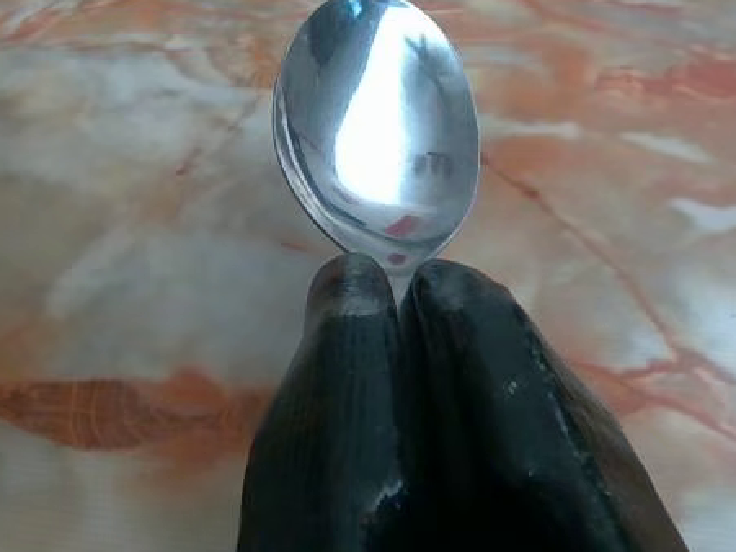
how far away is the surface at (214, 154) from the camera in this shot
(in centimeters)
16.6

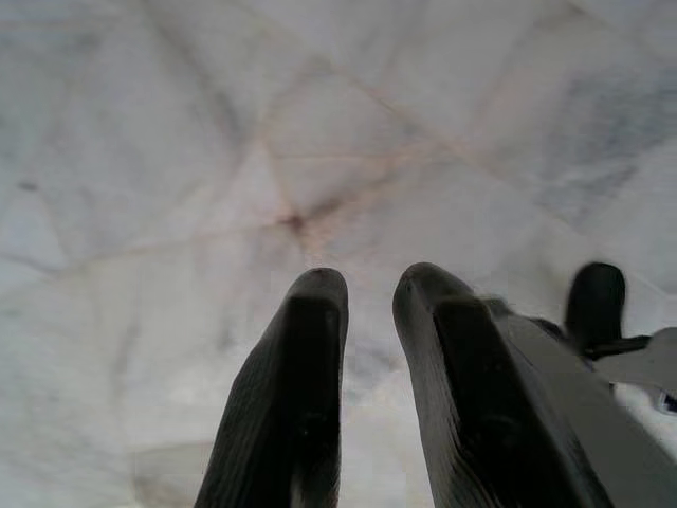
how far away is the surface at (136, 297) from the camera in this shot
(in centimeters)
68.7

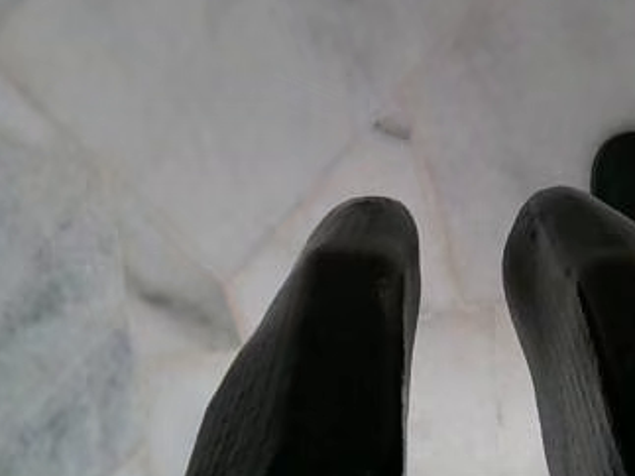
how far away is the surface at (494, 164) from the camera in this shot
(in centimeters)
63.1

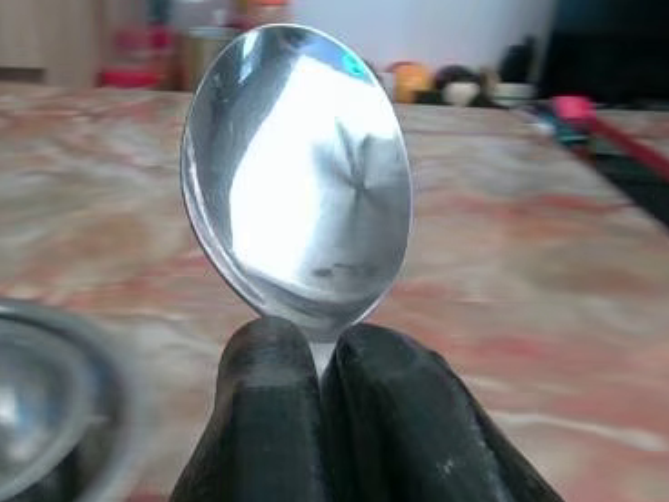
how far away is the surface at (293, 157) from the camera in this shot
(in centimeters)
12.4

